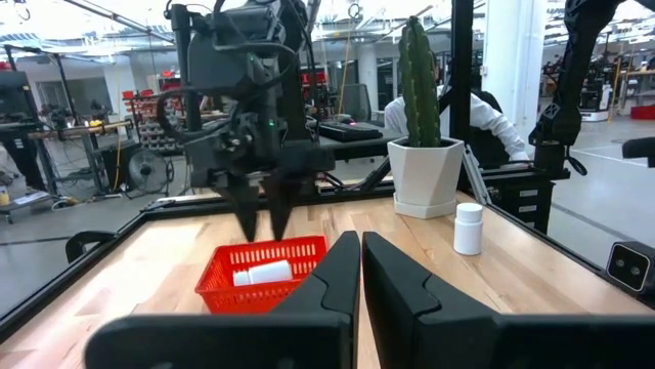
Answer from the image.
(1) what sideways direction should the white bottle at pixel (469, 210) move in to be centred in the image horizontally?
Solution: left
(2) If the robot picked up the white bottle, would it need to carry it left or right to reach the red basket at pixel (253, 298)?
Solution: left
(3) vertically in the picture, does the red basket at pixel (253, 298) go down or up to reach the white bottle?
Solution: up
